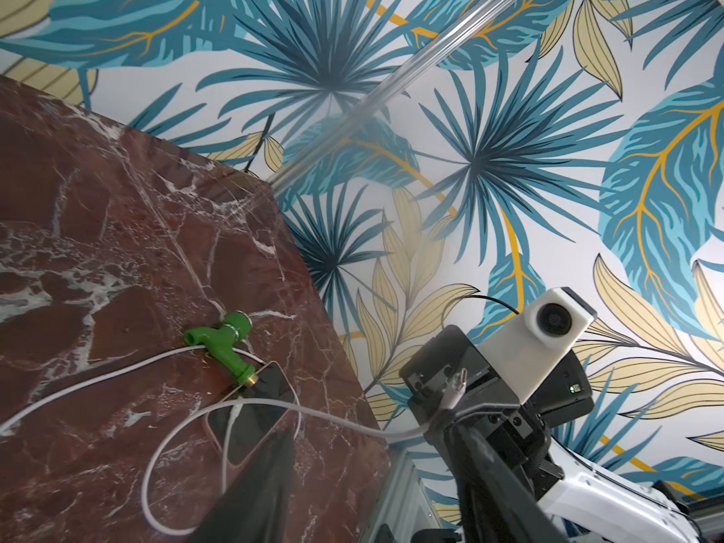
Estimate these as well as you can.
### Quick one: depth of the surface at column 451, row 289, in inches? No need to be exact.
28 in

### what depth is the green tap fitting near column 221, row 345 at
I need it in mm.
412 mm

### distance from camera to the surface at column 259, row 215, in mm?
694 mm

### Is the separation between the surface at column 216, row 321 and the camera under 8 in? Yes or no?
no

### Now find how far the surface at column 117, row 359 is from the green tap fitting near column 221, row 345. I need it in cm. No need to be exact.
11 cm

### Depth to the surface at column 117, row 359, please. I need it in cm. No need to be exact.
33 cm

